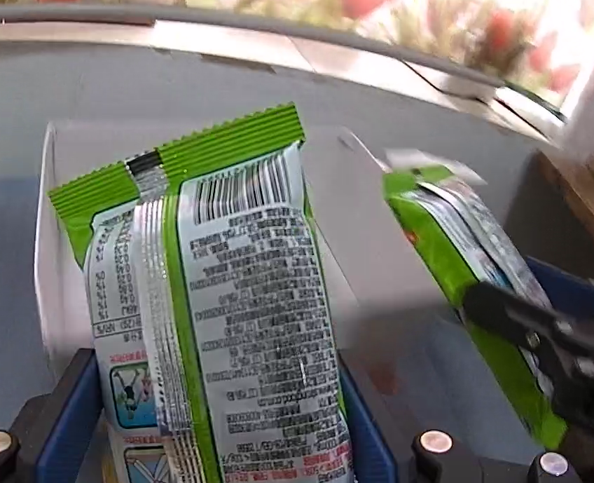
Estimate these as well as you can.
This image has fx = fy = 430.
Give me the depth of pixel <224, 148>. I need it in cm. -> 10.9 centimeters
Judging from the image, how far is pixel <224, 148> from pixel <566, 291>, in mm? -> 195 millimeters
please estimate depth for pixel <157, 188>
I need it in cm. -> 11.2 centimeters
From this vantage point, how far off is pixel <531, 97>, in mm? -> 673 millimeters
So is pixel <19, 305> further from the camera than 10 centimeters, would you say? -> Yes
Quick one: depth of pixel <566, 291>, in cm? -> 19.9 centimeters
